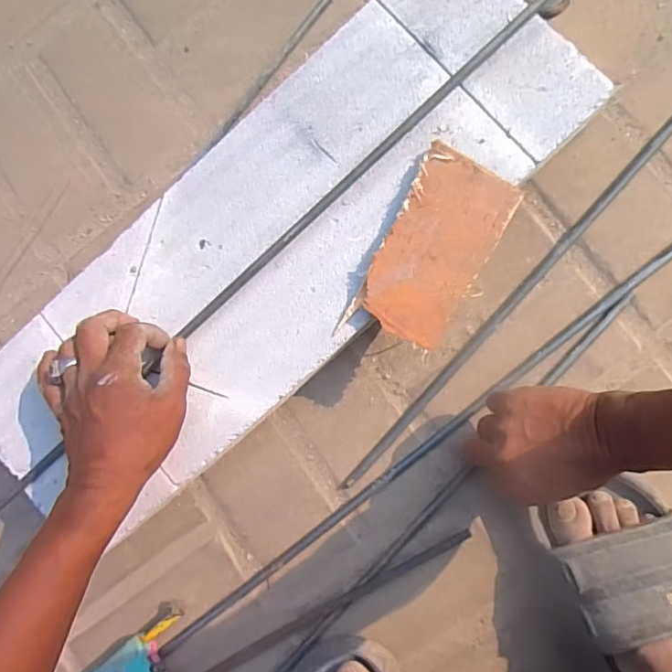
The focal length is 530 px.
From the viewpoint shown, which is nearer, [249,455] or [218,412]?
[218,412]

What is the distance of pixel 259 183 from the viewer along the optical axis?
0.445 metres

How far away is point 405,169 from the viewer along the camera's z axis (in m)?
0.436

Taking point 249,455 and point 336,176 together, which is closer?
point 336,176

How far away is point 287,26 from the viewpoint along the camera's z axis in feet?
1.701

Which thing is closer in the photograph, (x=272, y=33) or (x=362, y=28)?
(x=362, y=28)

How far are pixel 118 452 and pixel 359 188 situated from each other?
27.8cm

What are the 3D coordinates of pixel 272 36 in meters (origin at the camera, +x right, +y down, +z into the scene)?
(-0.064, -0.304, 0.522)

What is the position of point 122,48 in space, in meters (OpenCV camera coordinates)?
(-0.221, -0.298, 0.528)

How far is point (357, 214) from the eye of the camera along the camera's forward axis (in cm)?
44.1

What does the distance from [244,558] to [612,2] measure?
2.080 feet

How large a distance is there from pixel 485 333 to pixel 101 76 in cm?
46.9

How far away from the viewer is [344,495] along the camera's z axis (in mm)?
514

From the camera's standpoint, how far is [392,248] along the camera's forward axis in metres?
0.423

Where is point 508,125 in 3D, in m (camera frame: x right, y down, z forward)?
(0.141, -0.172, 0.427)

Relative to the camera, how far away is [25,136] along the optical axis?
53.7 cm

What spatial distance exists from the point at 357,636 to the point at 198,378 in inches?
10.97

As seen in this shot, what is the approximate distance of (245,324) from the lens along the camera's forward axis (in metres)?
0.451

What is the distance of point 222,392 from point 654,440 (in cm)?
32.3

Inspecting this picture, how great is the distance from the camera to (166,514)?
1.745 ft

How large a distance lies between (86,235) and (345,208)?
28.6cm

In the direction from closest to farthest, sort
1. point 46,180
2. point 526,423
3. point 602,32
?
point 526,423
point 602,32
point 46,180

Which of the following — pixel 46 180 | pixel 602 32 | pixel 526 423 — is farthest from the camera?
pixel 46 180
